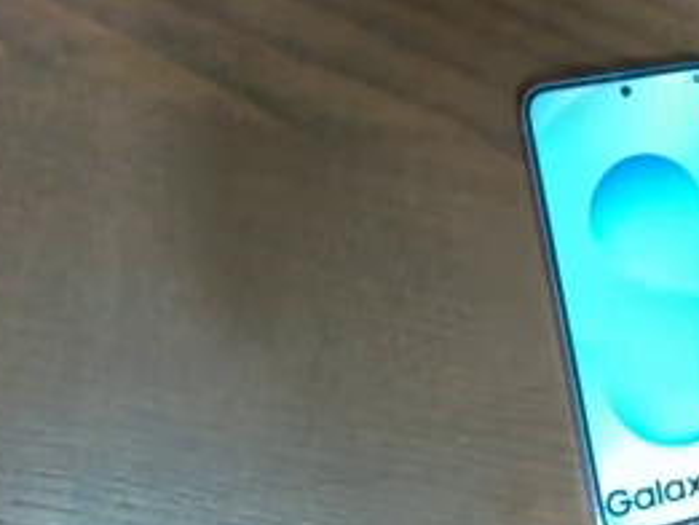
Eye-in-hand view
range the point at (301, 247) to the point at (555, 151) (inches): 3.3
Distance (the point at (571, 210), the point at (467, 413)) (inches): 2.8
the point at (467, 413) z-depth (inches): 10.4
